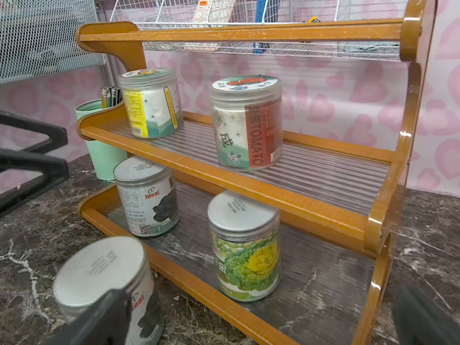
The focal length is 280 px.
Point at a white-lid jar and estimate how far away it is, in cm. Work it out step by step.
Position in the image: (242, 221)
Endpoints: (212, 246), (278, 246)
Size in pixels = 278 − 212 = 66 px
True size ≈ 7.6 cm
Depth = focal length × true size / size in pixels = 280 × 7.6 / 66 = 32.2 cm
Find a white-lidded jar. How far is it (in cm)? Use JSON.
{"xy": [144, 180], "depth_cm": 40.4}
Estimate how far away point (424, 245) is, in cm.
41.3
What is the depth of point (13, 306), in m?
0.364
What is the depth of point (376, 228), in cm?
20.8
